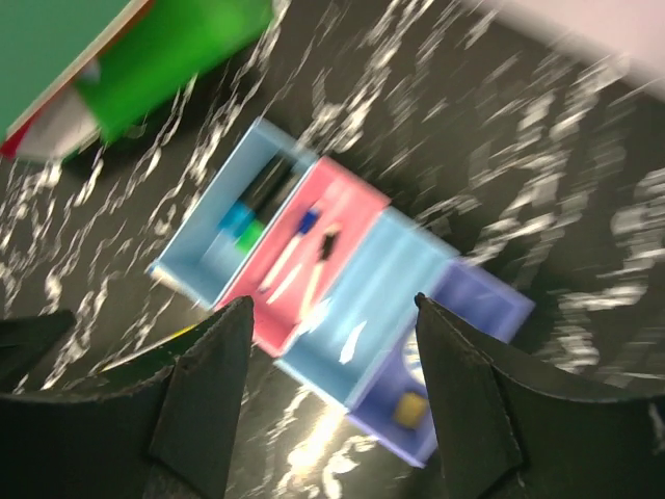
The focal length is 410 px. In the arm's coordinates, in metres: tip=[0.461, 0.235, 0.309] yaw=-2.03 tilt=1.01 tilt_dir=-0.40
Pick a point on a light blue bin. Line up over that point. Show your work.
Light blue bin: pixel (368, 309)
Going straight down, the gripper lands at: (360, 309)
Error right in the image ≈ 0.008 m
Error up in the image ≈ 0.000 m
Image right, in the arm's axes = (cos(yaw), sin(yaw)) = (cos(-2.03), sin(-2.03)) = (-0.443, -0.896)
Image up, in the arm's axes = (-sin(yaw), cos(yaw)) = (0.896, -0.443)
Move = error right × image right + error up × image up = 0.008 × (-0.443, -0.896) + 0.000 × (0.896, -0.443) = (-0.004, -0.007) m
Target = tip + move = (0.461, 0.235) + (-0.004, -0.007) = (0.457, 0.228) m
Distance to move = √((-0.004)² + (-0.007)²) = 0.008 m
Lined up before moving (within 0.02 m)? 0.008 < 0.02, so yes
